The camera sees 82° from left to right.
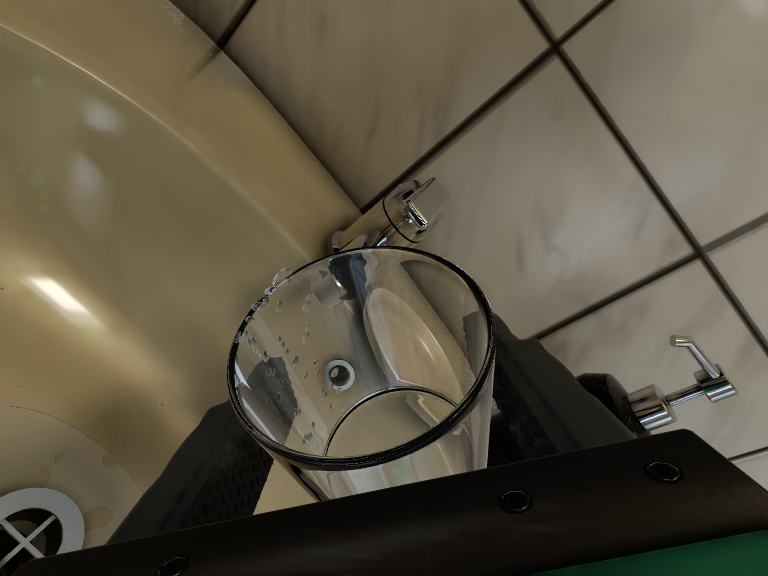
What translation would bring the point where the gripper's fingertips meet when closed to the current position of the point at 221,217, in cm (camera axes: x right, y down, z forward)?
(-11.5, -8.2, 13.8)

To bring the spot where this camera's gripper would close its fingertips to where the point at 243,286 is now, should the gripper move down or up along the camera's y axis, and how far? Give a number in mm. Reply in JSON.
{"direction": "up", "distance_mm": 32}

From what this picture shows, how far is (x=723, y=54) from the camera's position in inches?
12.04

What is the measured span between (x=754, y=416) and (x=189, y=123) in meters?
0.53

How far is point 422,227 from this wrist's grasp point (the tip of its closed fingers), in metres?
0.11

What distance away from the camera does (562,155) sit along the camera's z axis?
1.184 feet

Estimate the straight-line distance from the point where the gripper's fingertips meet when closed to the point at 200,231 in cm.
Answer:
20.4

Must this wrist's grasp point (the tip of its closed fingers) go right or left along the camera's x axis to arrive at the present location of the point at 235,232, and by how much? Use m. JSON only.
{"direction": "left", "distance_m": 0.107}

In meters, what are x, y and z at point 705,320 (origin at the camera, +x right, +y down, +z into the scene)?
(0.273, 0.028, 0.378)

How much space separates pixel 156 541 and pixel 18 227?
0.970ft

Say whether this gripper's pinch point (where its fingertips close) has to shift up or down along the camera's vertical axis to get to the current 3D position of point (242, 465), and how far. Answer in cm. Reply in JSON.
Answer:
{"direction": "down", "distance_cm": 2.0}

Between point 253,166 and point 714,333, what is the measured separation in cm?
40.6

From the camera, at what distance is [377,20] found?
36.3cm

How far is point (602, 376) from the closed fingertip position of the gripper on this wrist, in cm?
21.7

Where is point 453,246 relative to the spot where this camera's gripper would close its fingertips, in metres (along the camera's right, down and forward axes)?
(0.068, -0.070, 0.237)

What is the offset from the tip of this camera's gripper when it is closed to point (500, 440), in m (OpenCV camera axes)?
(0.091, 0.086, 0.157)

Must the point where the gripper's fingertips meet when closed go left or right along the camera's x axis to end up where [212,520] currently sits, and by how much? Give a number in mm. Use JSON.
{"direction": "left", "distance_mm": 38}

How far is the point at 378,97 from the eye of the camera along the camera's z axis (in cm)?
38.6

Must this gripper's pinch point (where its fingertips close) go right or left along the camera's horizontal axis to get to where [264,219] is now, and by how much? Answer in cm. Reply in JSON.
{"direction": "left", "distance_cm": 8.5}

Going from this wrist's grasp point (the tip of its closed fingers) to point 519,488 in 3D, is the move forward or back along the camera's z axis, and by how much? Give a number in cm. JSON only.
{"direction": "back", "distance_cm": 11.8}
